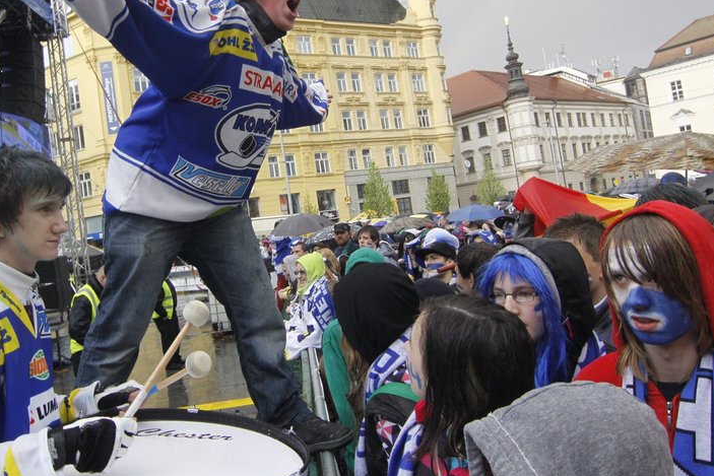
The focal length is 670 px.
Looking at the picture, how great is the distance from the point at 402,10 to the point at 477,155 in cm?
1721

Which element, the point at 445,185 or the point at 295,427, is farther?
the point at 445,185

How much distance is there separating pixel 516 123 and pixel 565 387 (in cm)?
6377

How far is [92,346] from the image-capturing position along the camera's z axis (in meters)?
2.34

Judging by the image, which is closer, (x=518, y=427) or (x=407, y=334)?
(x=518, y=427)

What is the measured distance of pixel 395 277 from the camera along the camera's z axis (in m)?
3.03

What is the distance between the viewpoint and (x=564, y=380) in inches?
103

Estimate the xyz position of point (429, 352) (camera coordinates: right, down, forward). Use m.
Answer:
(0.19, 0.31, 1.90)

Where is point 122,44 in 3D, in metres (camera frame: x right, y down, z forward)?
(-0.73, -0.60, 1.99)

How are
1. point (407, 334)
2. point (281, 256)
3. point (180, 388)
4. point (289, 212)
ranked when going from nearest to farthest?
point (407, 334) → point (180, 388) → point (281, 256) → point (289, 212)

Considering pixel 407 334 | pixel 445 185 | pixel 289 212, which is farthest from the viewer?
pixel 445 185

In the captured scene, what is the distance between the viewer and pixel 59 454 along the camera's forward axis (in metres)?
1.50

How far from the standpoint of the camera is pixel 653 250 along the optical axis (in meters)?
1.88

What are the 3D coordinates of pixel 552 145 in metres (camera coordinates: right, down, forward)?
(18.07, -8.74, 64.48)

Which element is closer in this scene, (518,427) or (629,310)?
(518,427)

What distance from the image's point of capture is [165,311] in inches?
328

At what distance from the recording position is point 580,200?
6215 mm

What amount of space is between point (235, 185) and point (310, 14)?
48.6m

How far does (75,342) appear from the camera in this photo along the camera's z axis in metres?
7.18

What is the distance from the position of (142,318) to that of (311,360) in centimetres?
161

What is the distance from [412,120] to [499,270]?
5036 centimetres

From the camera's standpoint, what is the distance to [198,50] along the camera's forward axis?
2133 millimetres

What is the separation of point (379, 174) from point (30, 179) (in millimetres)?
45833
